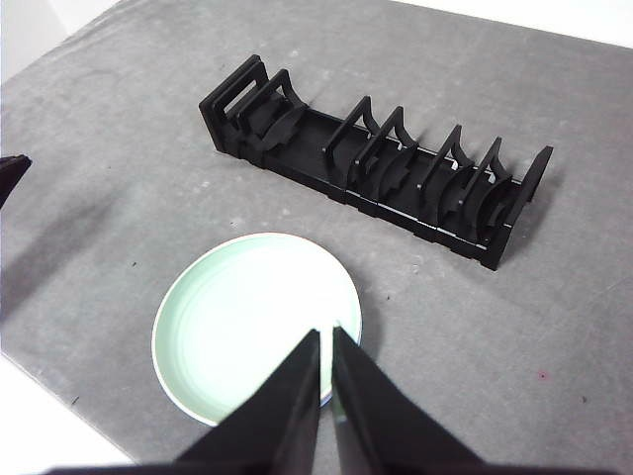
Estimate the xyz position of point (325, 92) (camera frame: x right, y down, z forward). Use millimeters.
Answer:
(2, -216, 670)

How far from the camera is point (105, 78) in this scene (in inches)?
29.53

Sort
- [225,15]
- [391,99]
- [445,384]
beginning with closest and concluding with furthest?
[445,384] < [391,99] < [225,15]

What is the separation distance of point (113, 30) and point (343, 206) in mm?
616

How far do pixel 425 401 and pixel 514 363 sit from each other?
0.299 feet

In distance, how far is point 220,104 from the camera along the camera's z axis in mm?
573

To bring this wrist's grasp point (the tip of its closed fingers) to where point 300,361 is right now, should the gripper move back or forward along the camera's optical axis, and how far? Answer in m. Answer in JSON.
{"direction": "back", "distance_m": 0.023}

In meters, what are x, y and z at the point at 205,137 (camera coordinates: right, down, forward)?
(-0.171, -0.142, 0.642)

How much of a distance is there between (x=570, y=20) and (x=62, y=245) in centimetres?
77.9

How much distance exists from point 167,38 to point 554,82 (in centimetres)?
64.1

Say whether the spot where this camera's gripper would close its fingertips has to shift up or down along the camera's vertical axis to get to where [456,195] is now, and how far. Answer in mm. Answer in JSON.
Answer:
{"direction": "up", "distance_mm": 76}

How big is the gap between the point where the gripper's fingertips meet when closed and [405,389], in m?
0.32

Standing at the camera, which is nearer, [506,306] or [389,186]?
[506,306]

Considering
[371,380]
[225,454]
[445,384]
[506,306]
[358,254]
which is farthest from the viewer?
[358,254]

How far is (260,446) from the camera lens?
0.07 metres

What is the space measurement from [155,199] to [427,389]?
1.333ft

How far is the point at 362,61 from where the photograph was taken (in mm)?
702

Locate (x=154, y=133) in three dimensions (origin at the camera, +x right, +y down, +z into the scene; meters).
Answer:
(-0.249, -0.152, 0.659)

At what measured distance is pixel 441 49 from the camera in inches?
27.43

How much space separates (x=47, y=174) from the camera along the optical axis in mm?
633

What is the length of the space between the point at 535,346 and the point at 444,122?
0.32 metres

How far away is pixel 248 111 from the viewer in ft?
1.84

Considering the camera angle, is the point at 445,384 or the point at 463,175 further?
the point at 463,175

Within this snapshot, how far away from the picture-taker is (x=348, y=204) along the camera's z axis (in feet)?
1.79

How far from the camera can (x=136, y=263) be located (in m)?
0.53

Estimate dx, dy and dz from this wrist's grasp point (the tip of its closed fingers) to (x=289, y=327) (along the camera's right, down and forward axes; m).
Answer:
(-0.037, 0.063, 0.330)

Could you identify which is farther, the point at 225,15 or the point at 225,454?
the point at 225,15
